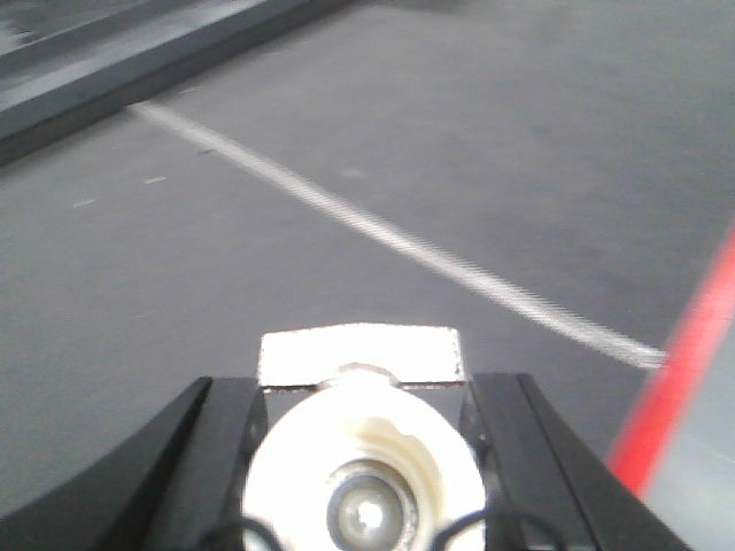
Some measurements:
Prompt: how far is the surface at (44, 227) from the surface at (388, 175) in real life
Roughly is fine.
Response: approx. 18 inches

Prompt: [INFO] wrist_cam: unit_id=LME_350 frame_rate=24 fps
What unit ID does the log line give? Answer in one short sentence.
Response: The unit ID is LME_350.

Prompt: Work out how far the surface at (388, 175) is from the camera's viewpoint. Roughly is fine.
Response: approx. 31 inches

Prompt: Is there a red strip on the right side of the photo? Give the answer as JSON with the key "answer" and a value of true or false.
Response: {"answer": true}

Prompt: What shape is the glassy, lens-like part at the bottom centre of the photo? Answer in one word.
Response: Round

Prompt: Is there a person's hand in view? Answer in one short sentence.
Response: No, there is no person's hand in view.

